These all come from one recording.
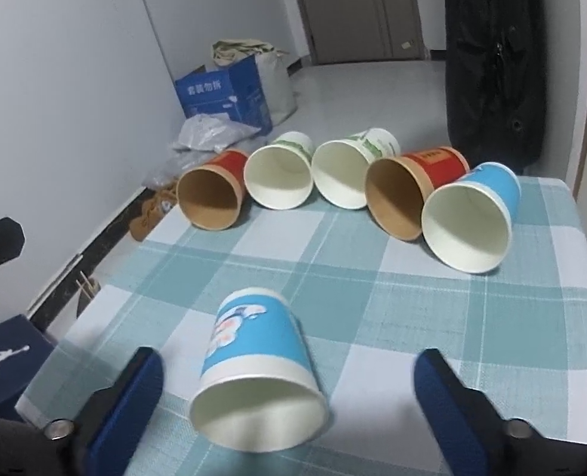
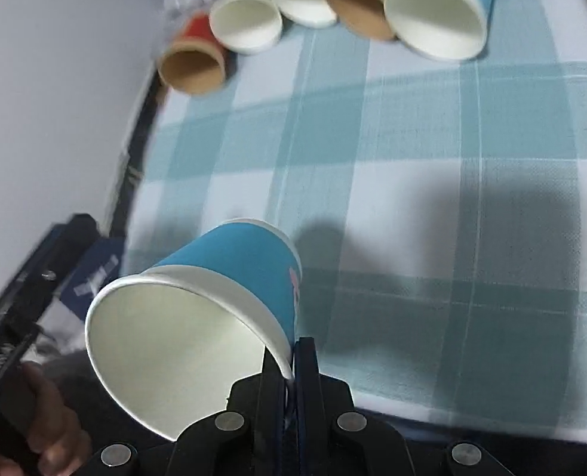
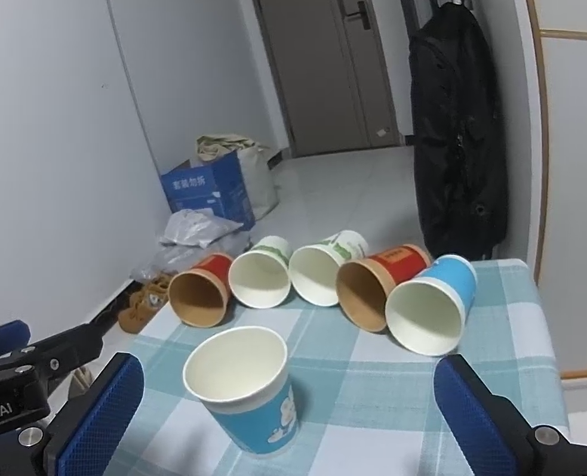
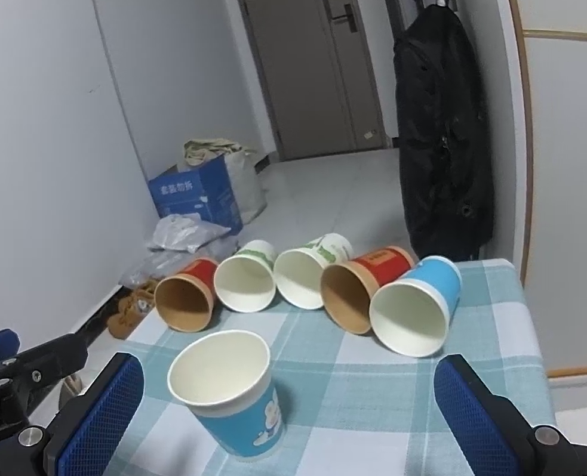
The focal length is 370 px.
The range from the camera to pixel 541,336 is 49.5 centimeters.
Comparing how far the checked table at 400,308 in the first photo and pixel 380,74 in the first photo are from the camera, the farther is pixel 380,74 in the first photo.
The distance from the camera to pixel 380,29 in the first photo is 225.3 centimeters.
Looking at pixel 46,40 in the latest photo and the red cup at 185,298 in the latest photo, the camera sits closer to the red cup at 185,298 in the latest photo.
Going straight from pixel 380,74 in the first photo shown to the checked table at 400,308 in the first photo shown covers 222.8 centimeters.
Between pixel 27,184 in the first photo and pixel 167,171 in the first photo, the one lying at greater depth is pixel 167,171 in the first photo.
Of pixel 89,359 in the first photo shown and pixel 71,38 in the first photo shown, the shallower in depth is pixel 89,359 in the first photo shown.
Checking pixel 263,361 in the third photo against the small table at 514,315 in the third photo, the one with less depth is pixel 263,361 in the third photo.
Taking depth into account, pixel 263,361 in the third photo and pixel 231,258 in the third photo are 21.9 centimeters apart.
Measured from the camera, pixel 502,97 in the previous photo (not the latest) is 48.7 centimeters away.
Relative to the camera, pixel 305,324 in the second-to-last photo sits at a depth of 38.0 centimeters.
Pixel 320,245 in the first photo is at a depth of 32.9 centimeters.
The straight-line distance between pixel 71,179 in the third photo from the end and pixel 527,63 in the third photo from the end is 122.5 centimeters.
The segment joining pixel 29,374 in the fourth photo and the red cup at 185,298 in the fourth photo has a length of 32.7 centimeters.
